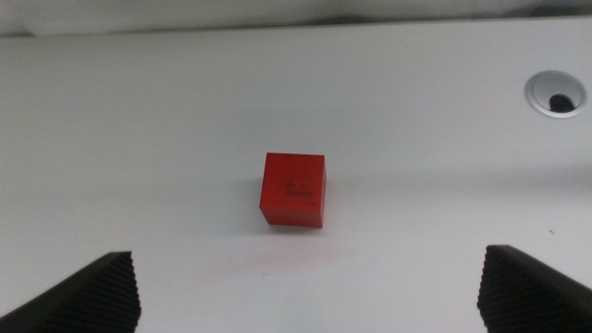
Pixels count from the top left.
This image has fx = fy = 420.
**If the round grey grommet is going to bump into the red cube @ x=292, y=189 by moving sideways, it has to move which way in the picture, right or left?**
left

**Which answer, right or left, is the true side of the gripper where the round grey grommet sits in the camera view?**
right

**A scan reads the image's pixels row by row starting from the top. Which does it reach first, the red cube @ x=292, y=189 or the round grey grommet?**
the round grey grommet

